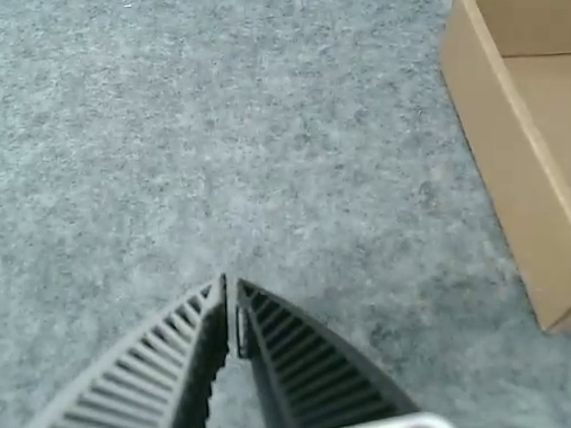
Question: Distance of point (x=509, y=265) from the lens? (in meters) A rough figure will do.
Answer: Approximately 0.18 m

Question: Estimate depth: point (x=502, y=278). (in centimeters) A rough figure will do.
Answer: Approximately 18 cm

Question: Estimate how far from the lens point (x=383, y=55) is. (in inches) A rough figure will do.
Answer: Approximately 9 in

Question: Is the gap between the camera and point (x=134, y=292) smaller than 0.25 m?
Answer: Yes

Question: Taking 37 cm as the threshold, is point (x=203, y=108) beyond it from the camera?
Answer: No

